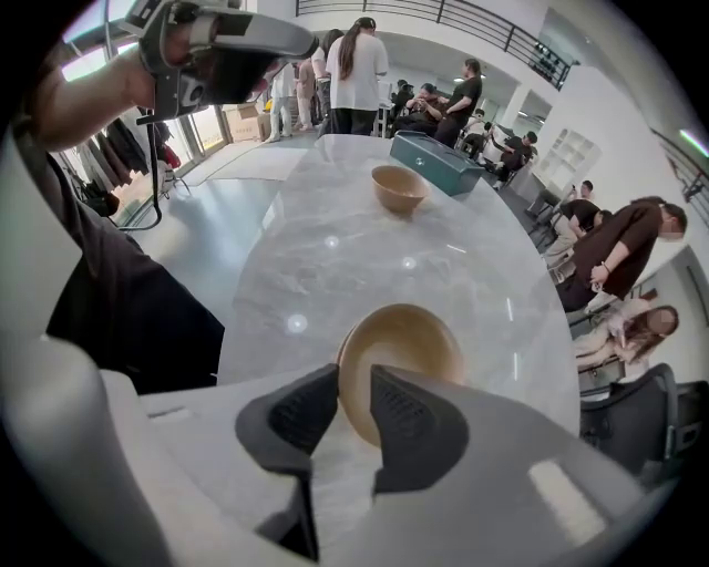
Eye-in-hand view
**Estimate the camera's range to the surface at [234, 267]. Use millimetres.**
About 1055 mm.

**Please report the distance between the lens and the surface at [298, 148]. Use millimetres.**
About 2122 mm.

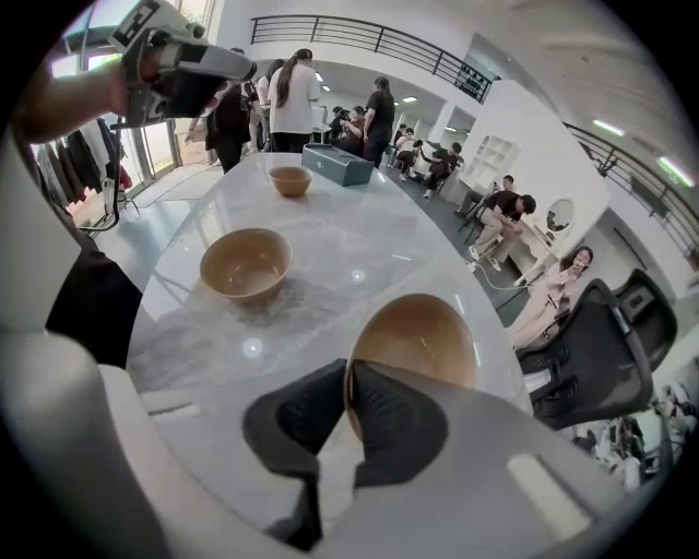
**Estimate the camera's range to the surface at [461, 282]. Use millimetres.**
About 355 mm.

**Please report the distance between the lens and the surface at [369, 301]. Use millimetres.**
About 255 mm.

